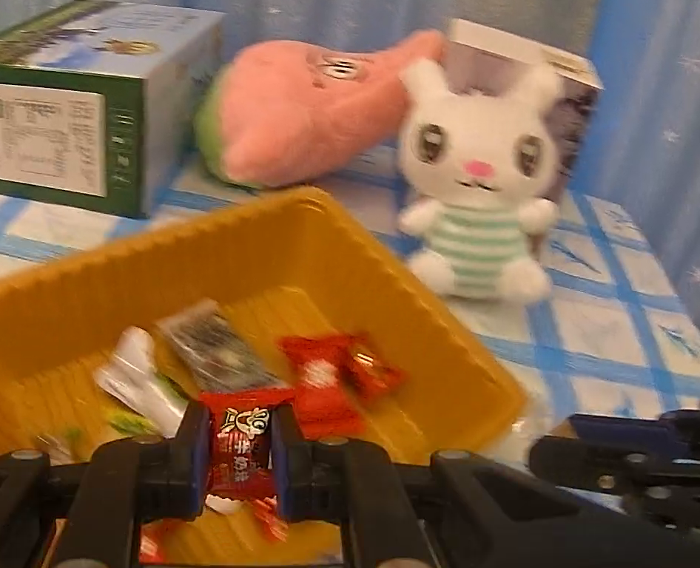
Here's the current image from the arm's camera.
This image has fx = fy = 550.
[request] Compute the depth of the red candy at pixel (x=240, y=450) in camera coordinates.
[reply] 13.4 centimeters
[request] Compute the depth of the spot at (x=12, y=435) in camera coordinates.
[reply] 25.8 centimeters
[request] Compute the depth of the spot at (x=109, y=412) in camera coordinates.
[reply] 29.4 centimeters
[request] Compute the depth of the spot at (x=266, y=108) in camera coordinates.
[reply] 44.6 centimeters
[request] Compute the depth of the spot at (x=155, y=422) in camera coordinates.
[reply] 28.1 centimeters
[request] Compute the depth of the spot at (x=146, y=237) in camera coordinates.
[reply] 31.7 centimeters
